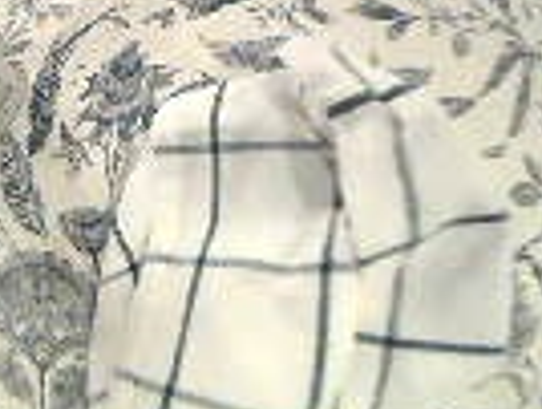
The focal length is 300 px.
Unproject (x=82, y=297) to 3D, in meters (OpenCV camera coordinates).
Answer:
(-0.117, 0.059, 0.163)

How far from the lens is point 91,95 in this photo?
191 mm

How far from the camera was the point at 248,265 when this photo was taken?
0.123m

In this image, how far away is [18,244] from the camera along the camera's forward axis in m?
0.169

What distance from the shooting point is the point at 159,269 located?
13.3 cm

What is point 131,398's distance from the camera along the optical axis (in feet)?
0.345

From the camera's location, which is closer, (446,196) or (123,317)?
(446,196)

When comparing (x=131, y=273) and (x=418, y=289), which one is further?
(x=131, y=273)

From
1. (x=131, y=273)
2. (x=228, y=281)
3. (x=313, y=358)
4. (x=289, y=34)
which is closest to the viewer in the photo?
(x=313, y=358)

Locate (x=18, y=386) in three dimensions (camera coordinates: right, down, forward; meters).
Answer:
(-0.177, 0.134, 0.148)

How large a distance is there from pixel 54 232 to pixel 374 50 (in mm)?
252

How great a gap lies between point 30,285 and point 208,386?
15.6 centimetres

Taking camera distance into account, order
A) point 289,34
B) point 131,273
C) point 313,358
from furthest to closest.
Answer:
1. point 289,34
2. point 131,273
3. point 313,358

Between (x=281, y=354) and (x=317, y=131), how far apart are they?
0.092 m

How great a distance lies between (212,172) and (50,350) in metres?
0.164

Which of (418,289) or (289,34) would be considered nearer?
(418,289)

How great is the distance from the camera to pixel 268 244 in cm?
12.6

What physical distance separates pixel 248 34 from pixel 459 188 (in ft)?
0.549

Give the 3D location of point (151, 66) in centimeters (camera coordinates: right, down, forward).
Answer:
(-8.1, -9.9, 19.4)

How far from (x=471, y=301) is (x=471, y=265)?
0.051 feet

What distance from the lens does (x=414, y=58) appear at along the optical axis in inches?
7.79

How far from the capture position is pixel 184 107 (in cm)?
14.6

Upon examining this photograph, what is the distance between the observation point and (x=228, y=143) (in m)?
0.139
